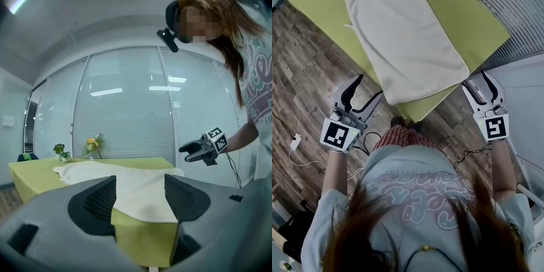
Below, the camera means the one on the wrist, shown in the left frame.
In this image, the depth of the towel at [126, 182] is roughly 26.6 centimeters.
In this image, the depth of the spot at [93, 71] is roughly 84.3 centimeters.
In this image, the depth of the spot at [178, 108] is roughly 71.8 centimeters.
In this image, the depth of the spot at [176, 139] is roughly 69.0 centimeters.
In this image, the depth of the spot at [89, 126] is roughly 76.8 centimeters.
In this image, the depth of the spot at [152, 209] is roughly 14.2 centimeters.
